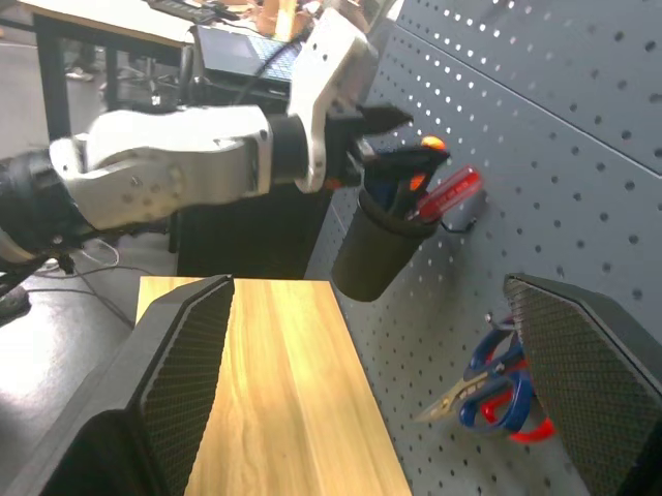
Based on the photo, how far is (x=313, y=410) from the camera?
0.481m

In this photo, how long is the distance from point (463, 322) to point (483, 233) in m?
0.085

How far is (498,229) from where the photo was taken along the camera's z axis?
1.135 feet

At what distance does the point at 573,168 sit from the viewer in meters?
0.285

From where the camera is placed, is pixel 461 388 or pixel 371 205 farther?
pixel 371 205

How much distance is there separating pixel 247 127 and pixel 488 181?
0.217 meters

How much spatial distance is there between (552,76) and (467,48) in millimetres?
114

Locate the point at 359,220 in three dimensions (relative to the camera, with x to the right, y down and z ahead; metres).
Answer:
(0.030, -0.024, 0.370)

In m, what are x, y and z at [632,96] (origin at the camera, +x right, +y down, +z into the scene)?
(0.190, -0.094, 0.251)

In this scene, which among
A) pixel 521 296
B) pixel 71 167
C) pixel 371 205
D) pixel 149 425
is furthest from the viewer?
pixel 371 205

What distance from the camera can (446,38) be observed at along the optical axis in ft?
1.382

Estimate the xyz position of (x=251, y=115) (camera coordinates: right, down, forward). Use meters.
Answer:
(-0.050, -0.088, 0.271)

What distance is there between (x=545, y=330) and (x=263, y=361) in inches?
18.43

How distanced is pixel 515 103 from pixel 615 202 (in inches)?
4.80

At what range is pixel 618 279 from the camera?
252 mm

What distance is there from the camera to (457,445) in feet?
1.234

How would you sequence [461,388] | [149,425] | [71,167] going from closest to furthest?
1. [149,425]
2. [71,167]
3. [461,388]

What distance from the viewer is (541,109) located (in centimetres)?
31.3

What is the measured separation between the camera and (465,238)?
383mm

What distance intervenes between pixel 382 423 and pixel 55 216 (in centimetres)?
41.2

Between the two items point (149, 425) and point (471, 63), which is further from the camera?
point (471, 63)

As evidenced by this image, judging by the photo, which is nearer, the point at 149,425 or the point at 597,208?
the point at 149,425

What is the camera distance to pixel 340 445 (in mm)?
455
